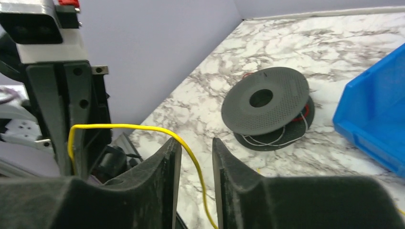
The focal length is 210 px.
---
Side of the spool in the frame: right.
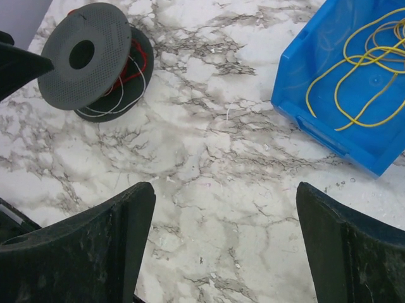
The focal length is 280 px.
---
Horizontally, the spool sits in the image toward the left.
